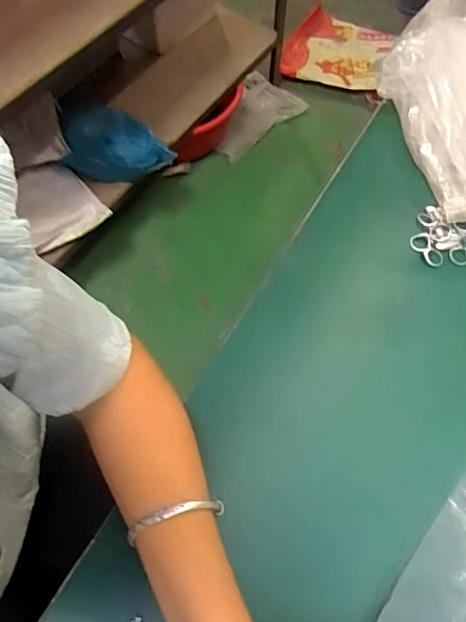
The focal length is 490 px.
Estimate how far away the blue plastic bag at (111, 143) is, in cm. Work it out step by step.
Opposite edges: (61, 159), (175, 158)
True size ≈ 28.6 cm
Size in pixels = √((175 - 61)² + (159 - 158)²) = 114 px
Depth = focal length × true size / size in pixels = 490 × 28.6 / 114 = 122.9 cm
